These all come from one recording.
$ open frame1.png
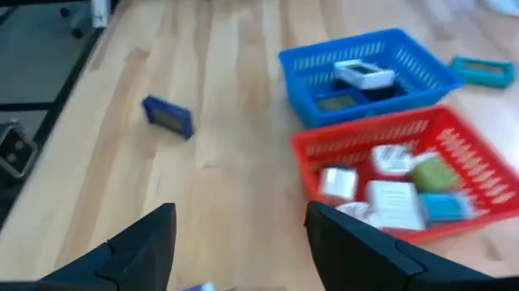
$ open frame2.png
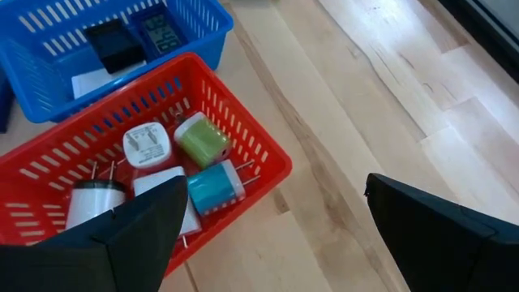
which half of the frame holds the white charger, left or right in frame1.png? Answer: right
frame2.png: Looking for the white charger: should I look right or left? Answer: left
